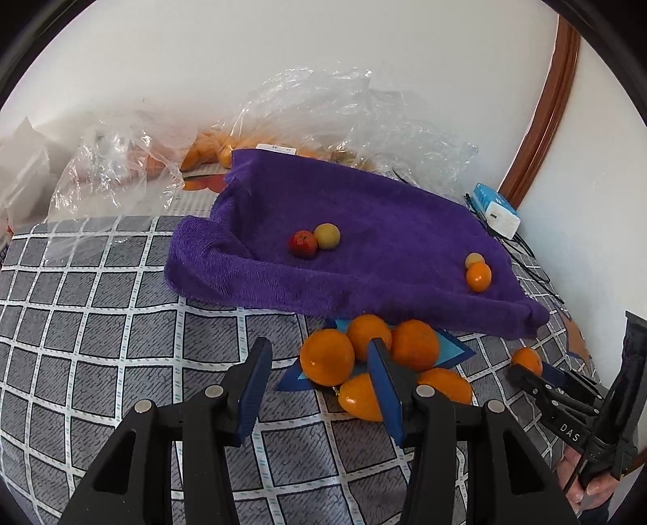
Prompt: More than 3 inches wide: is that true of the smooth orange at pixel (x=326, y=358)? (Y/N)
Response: N

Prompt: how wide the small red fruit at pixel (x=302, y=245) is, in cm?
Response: 2.4 centimeters

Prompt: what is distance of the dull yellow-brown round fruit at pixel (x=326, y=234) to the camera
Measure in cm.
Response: 21.1 centimeters

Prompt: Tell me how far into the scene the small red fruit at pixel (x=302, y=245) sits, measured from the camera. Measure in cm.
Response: 19.9 centimeters

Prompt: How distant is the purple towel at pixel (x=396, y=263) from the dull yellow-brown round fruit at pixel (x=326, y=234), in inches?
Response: 3.0 inches

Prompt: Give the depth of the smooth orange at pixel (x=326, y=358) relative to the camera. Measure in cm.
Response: 13.2 centimeters

